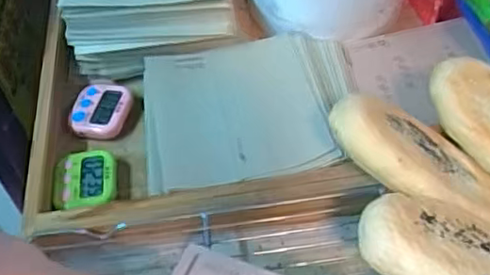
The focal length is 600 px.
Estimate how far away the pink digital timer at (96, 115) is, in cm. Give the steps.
Opposite edges: (70, 110), (131, 110)
True size ≈ 6.4 cm
Apparent size = 131 - 70 = 61 px
Depth = focal length × true size / apparent size = 600 × 6.4 / 61 = 63.0 cm
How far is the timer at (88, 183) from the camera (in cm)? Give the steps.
Opposite edges: (53, 181), (117, 180)
True size ≈ 6.1 cm
Apparent size = √((117 - 53)² + (181 - 180)²) = 64 px
Depth = focal length × true size / apparent size = 600 × 6.1 / 64 = 57.2 cm
